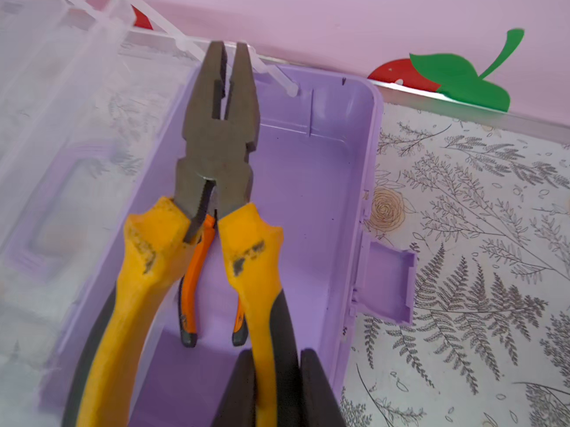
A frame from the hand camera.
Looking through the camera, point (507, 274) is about 24 centimetres away.
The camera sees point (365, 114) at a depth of 24 centimetres.
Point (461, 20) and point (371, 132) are 15 centimetres apart.
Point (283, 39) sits 33 centimetres from the camera.
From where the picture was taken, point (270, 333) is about 8 centimetres away.
